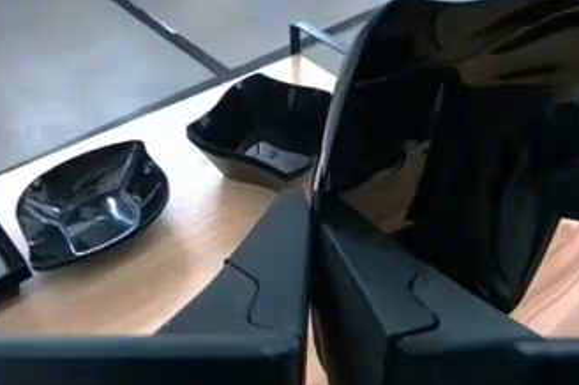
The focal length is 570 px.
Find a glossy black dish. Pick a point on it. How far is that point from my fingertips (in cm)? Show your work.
Where the fingertips would meet: at (316, 223), depth ≈ 11.0 cm
Glossy black dish: at (96, 198), depth ≈ 36.0 cm
Ahead = object depth - fingertip depth = 36.0 - 11.0 = 25.0 cm
Right of the fingertips ≈ -11.5 cm
Down from the fingertips ≈ 2.8 cm
Total distance = sqrt(ahead^2 + right^2 + down^2) = sqrt(25.0^2 + (-11.5)^2 + 2.8^2) = 27.7 cm
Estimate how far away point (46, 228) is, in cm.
33.5
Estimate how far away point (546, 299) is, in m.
0.480
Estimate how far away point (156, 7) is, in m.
2.963
